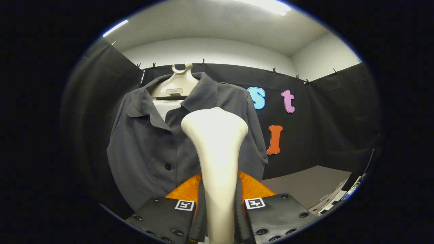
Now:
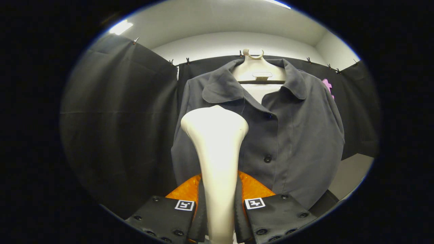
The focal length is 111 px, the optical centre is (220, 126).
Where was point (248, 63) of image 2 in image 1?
[172, 78]
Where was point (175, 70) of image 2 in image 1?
[140, 74]
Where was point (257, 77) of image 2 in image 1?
[169, 93]
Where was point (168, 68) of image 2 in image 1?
[134, 72]
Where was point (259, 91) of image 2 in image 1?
[165, 107]
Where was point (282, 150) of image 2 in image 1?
[180, 161]
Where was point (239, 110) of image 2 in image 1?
[146, 124]
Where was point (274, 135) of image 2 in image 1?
[172, 148]
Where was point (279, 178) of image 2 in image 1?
hidden
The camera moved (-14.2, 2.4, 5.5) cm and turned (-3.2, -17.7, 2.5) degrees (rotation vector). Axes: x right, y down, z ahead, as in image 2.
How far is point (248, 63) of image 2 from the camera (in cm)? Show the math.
In image 1: (172, 78)
Lens distortion: too large to triangulate
Estimated depth ≈ 26.6 cm
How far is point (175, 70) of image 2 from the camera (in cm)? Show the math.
In image 1: (140, 74)
Lens distortion: too large to triangulate
Estimated depth ≈ 106.8 cm
